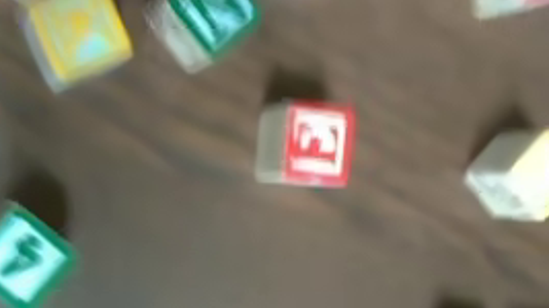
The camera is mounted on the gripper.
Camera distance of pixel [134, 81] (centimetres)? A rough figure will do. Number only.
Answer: 27
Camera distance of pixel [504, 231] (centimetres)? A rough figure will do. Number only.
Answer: 35
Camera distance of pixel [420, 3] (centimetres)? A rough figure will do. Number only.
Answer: 33
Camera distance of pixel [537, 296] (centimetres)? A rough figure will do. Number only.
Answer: 36
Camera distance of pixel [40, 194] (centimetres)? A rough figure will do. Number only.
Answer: 26
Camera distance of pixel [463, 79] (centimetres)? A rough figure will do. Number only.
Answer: 34
